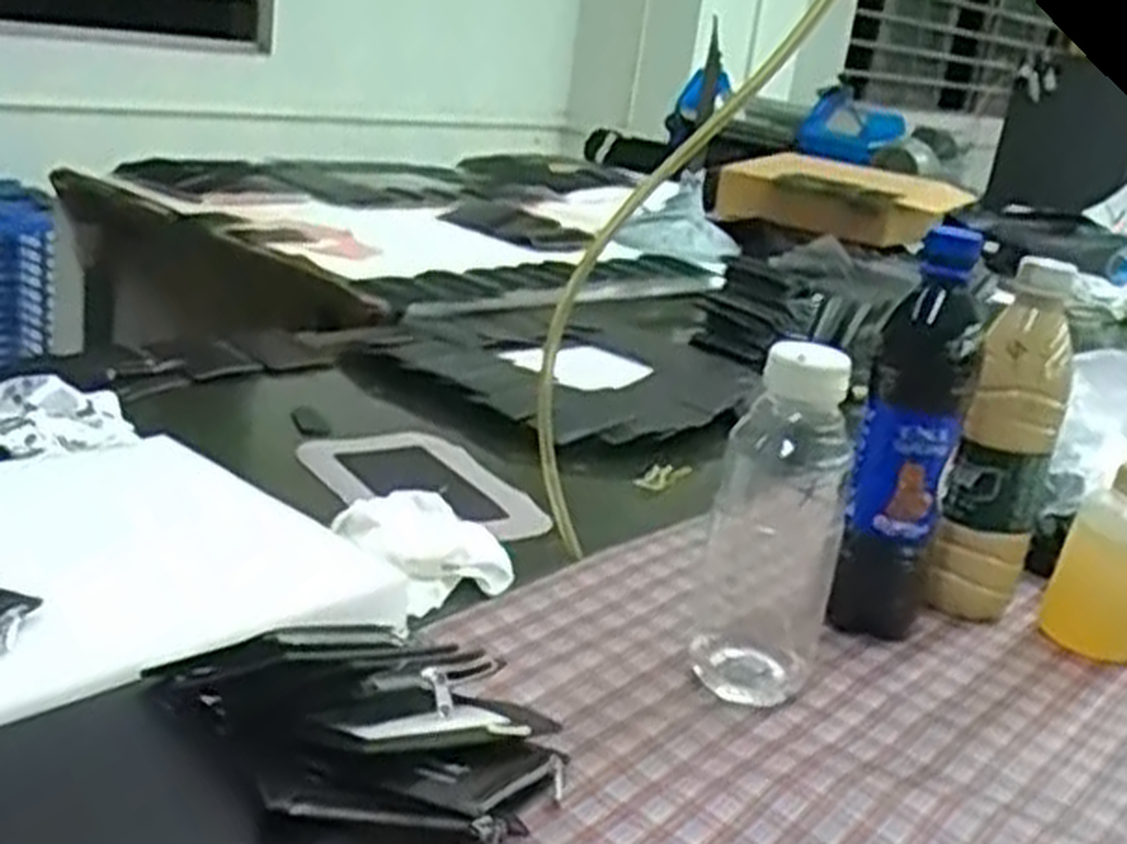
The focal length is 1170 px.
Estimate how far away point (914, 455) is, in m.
0.643
